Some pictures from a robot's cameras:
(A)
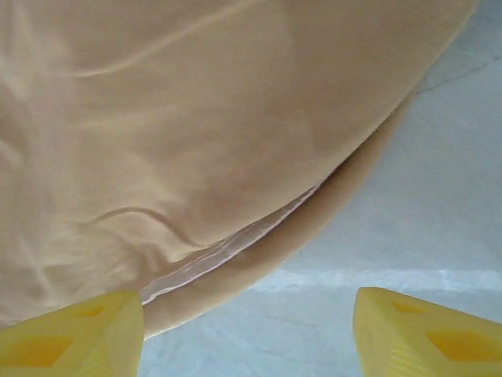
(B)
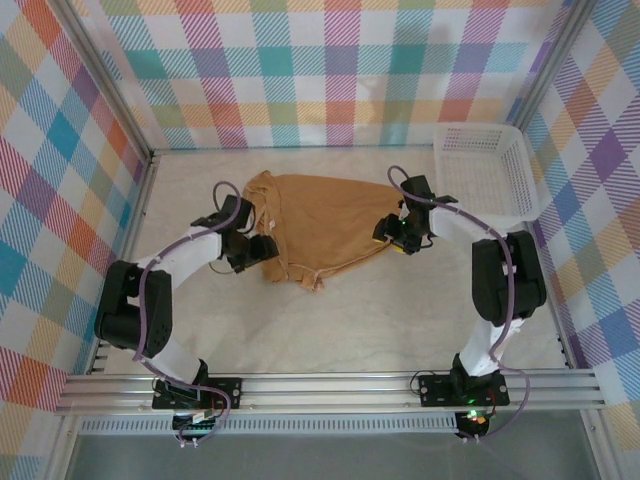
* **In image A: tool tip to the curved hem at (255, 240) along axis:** 4.4 centimetres.
